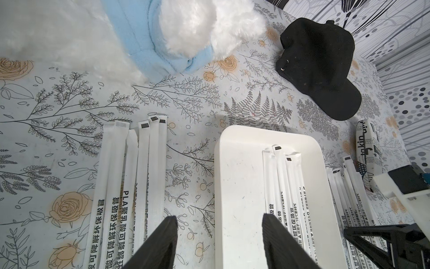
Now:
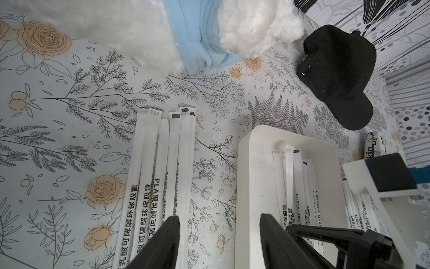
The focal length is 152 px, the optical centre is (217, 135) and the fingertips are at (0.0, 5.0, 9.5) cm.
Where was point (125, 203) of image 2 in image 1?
[92, 219]
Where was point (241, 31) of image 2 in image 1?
[182, 35]
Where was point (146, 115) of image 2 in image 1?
[112, 128]
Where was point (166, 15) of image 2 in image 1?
[112, 27]
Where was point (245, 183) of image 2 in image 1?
[219, 186]
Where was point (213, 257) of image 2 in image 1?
[192, 266]
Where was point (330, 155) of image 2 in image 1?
[315, 149]
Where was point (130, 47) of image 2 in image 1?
[78, 63]
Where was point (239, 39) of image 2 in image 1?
[183, 42]
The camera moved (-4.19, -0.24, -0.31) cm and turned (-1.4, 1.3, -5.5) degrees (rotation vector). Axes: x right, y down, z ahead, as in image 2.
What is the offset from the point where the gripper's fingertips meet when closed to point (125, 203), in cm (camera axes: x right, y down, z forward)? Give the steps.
In image 1: (92, 219)
Lens distortion: small
Without the rotation = (92, 219) rotated by (1.4, -1.3, 5.5) degrees = (80, 203)
Parallax in x = 80 − 125 = -45 px
Pixels from centre = 80 − 217 = -137 px
Depth = (focal length × move right − pixels from centre × move ahead) / parallax = (152 × (-4.19) − (-137) × (-0.31)) / (-45) = (-636.88 − 42.47) / (-45) = -679.35 / (-45) = 15.1 cm
Right of the camera ≈ -9.2 cm
Down from the camera ≈ 6.3 cm
Offset = (right, down, depth) − fingertips = (-9.2, 6.3, 15.1) − (0.0, 5.0, 9.5) = (-9.2, 1.3, 5.6) cm
Is that point where the fingertips would close? no
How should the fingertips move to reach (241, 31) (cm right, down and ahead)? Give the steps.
In image 1: (182, 35)
Lens distortion: small
Without the rotation = (182, 35) rotated by (1.4, -1.3, 5.5) degrees = (188, 26)
Parallax in x = 188 − 241 = -53 px
Pixels from centre = 188 − 217 = -29 px
Depth = (focal length × move right − pixels from centre × move ahead) / parallax = (152 × (-4.19) − (-29) × (-0.31)) / (-53) = (-636.88 − 8.99) / (-53) = -645.87 / (-53) = 12.2 cm
Right of the camera ≈ 2.0 cm
Down from the camera ≈ -7.8 cm
Offset = (right, down, depth) − fingertips = (2.0, -7.8, 12.2) − (0.0, 5.0, 9.5) = (2.0, -12.8, 2.7) cm
Is that point where the fingertips would close? no
